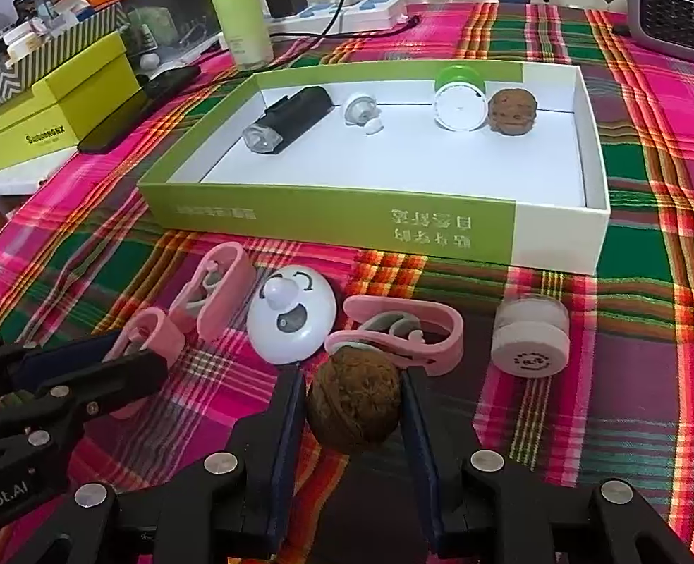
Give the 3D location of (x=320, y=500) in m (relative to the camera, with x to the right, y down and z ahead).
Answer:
(-0.009, 0.072, 0.130)

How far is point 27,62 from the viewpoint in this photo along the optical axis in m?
0.35

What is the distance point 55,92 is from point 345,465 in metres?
0.50

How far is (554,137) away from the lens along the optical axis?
8.98 inches

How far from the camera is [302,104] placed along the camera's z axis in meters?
0.28

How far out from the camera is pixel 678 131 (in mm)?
213

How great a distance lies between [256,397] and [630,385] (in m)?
0.14

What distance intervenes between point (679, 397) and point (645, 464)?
1.16 inches

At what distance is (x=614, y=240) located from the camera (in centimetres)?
17.1

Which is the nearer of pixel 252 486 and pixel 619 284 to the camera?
pixel 252 486

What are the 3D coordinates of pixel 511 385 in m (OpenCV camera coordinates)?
(0.058, 0.037, 0.142)

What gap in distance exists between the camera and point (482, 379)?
0.15m

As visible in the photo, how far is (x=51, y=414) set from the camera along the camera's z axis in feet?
0.35

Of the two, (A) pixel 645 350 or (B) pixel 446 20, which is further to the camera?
(B) pixel 446 20

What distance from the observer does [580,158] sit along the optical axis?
8.31 inches

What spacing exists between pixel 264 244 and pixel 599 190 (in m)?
0.16

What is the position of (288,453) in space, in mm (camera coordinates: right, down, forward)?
(-12, 36, 86)

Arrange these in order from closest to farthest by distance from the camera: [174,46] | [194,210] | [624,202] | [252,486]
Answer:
[252,486] < [624,202] < [194,210] < [174,46]

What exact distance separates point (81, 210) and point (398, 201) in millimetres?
279

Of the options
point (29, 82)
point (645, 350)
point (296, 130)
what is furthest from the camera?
point (29, 82)

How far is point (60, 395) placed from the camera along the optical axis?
0.380 feet

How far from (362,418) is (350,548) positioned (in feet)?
0.16

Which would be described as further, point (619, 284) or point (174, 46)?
point (174, 46)
